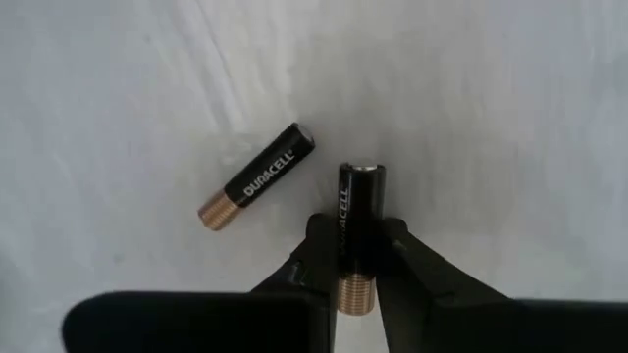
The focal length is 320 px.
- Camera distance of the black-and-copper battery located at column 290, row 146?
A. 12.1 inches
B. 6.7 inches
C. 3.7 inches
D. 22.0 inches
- C
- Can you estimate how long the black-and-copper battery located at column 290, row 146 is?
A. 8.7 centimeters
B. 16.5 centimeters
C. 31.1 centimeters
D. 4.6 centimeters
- D
